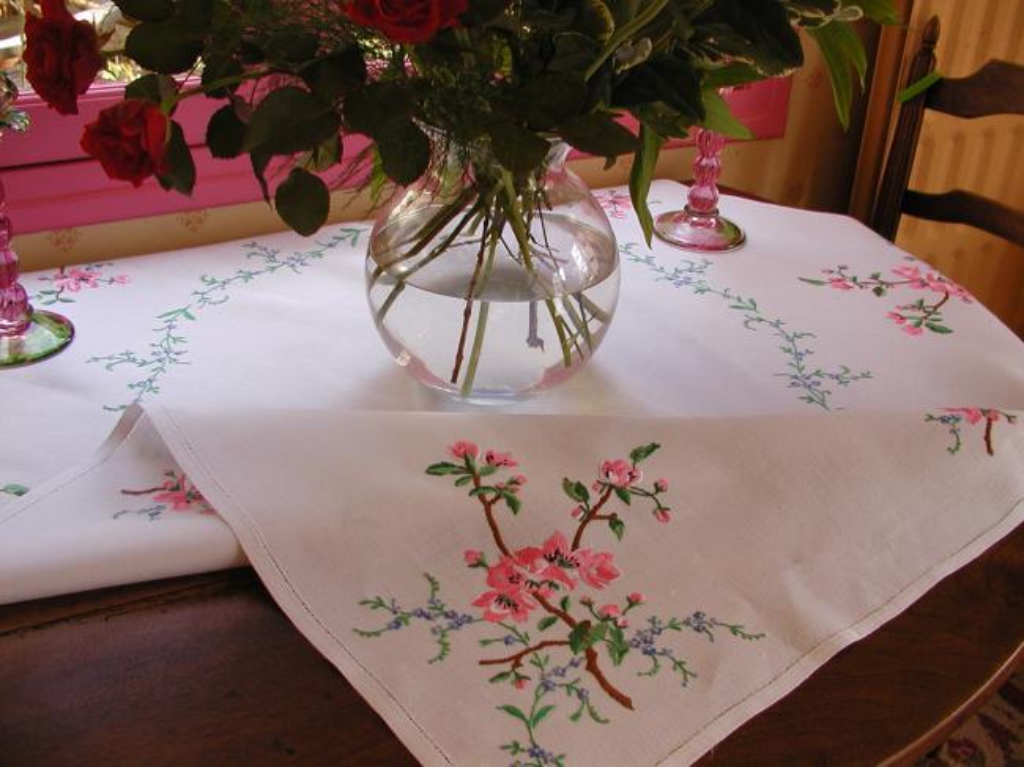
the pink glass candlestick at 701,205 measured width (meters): 0.08
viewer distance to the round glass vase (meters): 1.20
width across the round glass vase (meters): 0.18
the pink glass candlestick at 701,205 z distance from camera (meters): 1.61
